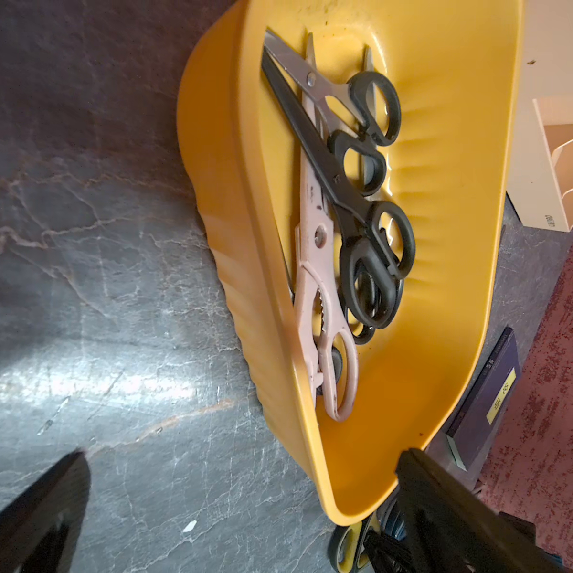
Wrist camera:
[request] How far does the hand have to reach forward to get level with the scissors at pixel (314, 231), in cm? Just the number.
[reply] 10.1
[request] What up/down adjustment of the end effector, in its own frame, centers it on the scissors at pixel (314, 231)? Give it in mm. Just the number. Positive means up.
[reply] 34
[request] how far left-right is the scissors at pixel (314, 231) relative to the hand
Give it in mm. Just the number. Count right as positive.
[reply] 38
